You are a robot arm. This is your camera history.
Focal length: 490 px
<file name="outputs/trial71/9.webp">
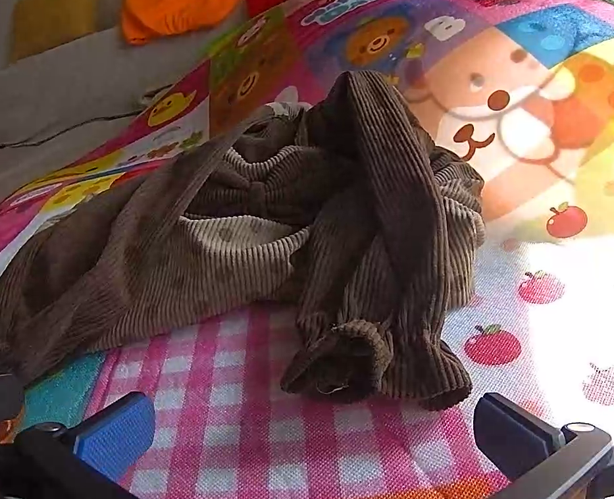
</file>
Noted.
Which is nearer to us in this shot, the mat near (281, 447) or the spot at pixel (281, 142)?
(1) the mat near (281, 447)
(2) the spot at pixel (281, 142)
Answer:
(1)
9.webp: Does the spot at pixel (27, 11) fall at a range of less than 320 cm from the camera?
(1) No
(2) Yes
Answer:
(2)
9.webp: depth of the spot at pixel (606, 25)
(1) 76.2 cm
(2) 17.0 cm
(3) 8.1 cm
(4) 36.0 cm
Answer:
(4)
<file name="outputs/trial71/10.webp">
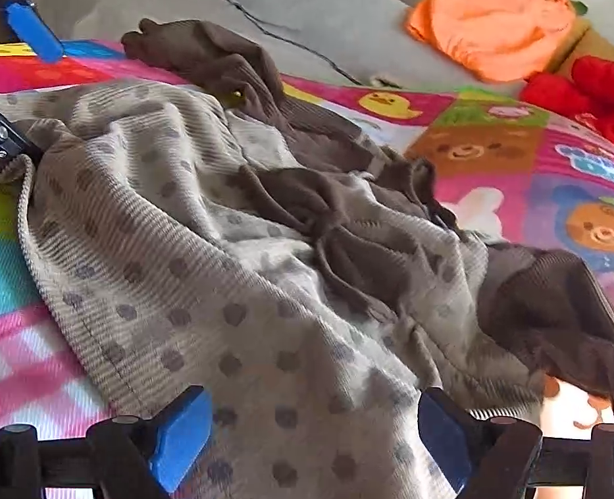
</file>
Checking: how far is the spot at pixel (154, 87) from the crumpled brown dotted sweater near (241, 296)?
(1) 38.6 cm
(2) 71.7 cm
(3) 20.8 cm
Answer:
(3)
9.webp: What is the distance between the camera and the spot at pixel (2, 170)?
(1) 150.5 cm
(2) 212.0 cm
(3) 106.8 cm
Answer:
(3)
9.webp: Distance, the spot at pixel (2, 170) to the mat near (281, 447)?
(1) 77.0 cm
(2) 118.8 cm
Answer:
(2)
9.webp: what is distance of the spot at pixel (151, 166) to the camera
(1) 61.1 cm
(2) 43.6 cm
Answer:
(1)
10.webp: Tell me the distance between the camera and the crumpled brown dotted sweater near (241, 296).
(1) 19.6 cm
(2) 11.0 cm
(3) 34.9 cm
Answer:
(1)
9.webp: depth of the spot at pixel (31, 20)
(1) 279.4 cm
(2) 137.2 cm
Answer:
(2)
